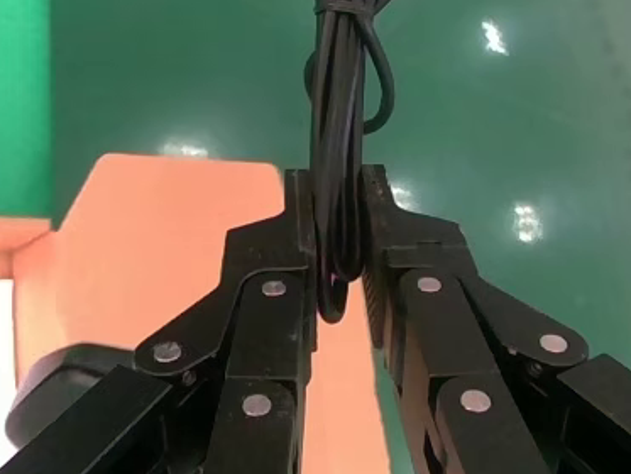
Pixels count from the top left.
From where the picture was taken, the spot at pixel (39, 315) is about 40 centimetres away.
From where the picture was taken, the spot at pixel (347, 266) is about 15 centimetres away.
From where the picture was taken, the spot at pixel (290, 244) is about 13 centimetres away.
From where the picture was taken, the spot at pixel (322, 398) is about 48 centimetres away.
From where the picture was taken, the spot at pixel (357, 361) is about 50 centimetres away.
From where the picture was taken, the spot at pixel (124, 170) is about 42 centimetres away.
